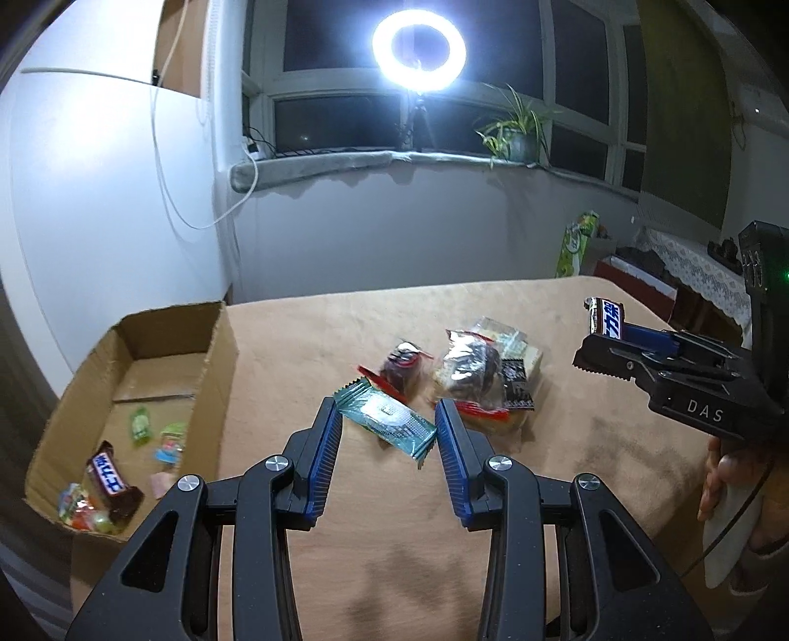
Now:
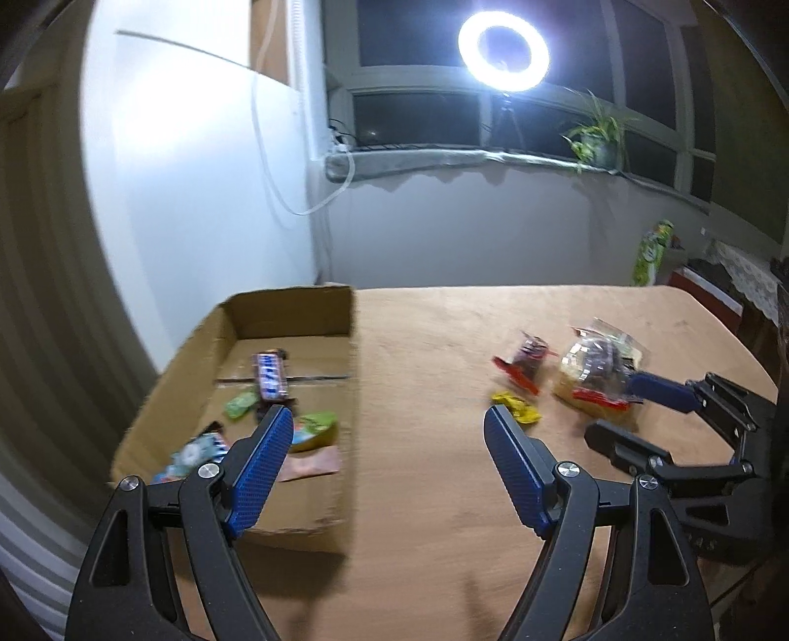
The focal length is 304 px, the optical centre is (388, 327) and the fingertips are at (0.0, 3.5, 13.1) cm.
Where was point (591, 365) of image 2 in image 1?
[460, 372]
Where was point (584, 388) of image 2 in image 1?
[453, 397]
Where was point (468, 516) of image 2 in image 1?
[319, 536]
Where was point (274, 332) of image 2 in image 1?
[165, 350]
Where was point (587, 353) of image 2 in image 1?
[455, 359]
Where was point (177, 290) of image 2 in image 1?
[72, 314]
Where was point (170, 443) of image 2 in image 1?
[74, 462]
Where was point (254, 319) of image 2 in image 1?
[146, 339]
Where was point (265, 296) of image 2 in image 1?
[151, 316]
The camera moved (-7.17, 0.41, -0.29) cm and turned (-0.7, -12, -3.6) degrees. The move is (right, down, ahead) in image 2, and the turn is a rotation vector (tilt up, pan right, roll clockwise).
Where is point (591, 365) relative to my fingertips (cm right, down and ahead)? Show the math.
In image 1: (460, 372)
Lens distortion: too large to triangulate
Depth ≈ 20.4 cm
Right of the camera ≈ 16.4 cm
Down from the camera ≈ 3.0 cm
Offset = (right, down, depth) - fingertips = (16.4, 3.0, 20.4) - (0.0, 3.5, 13.1) = (16.4, -0.5, 7.3) cm
Between the fingers? no
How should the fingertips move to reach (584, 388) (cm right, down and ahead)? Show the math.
In image 1: (453, 397)
Lens distortion: too large to triangulate
Depth ≈ 20.1 cm
Right of the camera ≈ 15.5 cm
Down from the camera ≈ 4.8 cm
Offset = (right, down, depth) - fingertips = (15.5, 4.8, 20.1) - (0.0, 3.5, 13.1) = (15.5, 1.3, 7.0) cm
Between the fingers? no
